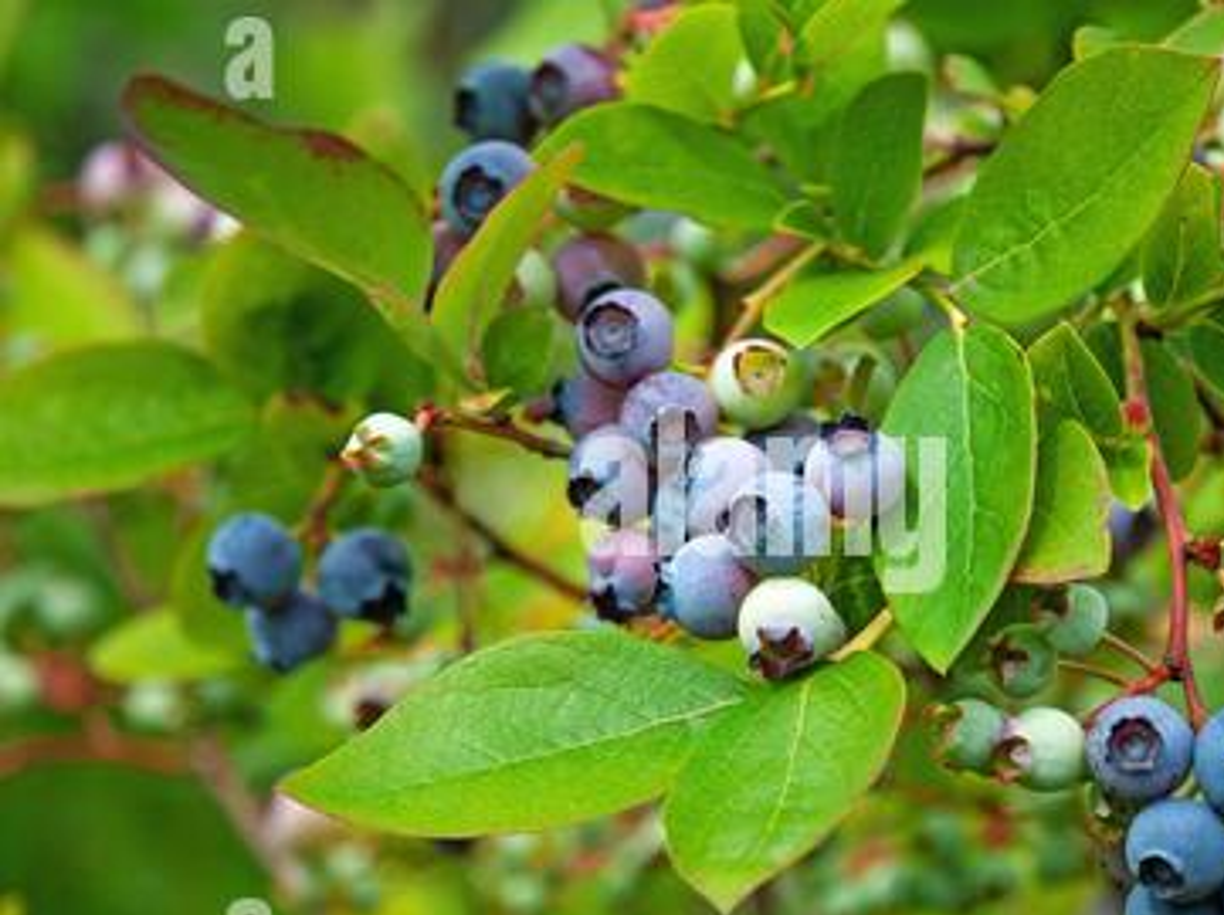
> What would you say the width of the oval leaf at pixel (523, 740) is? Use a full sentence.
The oval leaf at pixel (523, 740) is approximately 2.1 cm in width.
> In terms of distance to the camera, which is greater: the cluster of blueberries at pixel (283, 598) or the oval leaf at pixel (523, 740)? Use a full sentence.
Looking at the cluster of blueberries at pixel (283, 598) and the oval leaf at pixel (523, 740), the one further back is the cluster of blueberries.
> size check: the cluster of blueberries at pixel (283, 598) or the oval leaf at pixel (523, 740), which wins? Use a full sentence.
Looking at the cluster of blueberries at pixel (283, 598) and the oval leaf at pixel (523, 740), the one that is larger in reality is the oval leaf.
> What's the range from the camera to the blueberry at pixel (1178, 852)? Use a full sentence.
The blueberry at pixel (1178, 852) has a depth from the camera of 38.1 cm.
